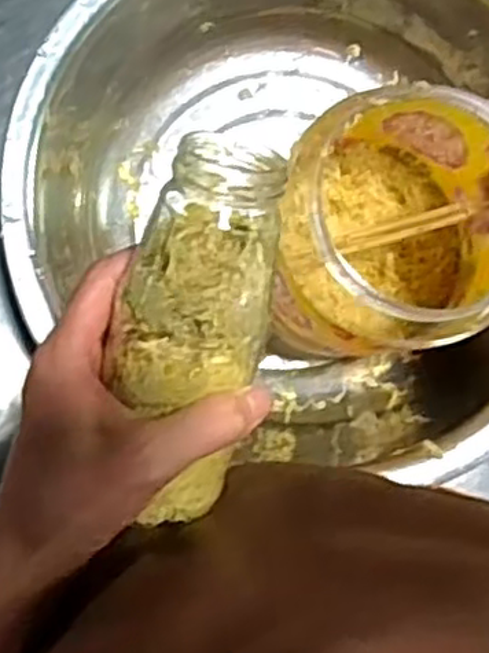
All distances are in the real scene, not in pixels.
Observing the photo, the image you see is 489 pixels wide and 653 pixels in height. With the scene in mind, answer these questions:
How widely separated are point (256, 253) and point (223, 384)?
53 millimetres

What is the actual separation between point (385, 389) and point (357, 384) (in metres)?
0.02

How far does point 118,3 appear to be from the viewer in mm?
551

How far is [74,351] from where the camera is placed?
0.35 metres

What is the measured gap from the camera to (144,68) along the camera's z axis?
612 mm

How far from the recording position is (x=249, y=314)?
0.34 meters

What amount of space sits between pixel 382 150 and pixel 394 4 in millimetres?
114

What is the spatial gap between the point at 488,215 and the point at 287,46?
287 millimetres

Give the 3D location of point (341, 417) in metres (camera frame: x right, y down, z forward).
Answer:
(0.071, 0.066, 0.652)

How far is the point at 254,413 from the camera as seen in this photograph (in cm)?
34.6

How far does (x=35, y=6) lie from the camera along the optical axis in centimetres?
66.1

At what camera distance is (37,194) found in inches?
21.36

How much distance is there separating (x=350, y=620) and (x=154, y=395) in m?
0.14

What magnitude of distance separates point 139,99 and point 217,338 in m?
0.35

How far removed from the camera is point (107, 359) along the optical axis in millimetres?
352

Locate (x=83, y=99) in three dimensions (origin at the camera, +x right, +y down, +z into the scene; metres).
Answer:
(-0.110, -0.155, 0.564)

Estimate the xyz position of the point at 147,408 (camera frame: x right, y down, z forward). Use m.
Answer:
(-0.039, 0.032, 0.344)

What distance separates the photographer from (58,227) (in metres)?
0.56
